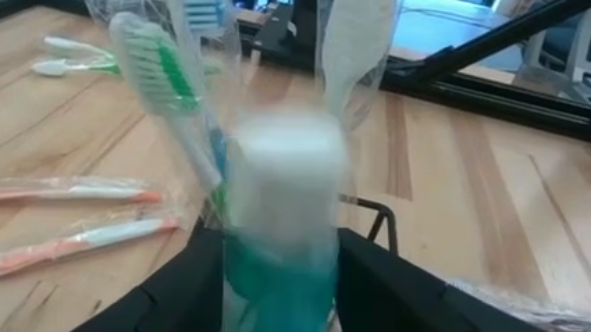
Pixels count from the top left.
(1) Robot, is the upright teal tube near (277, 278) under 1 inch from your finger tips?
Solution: yes
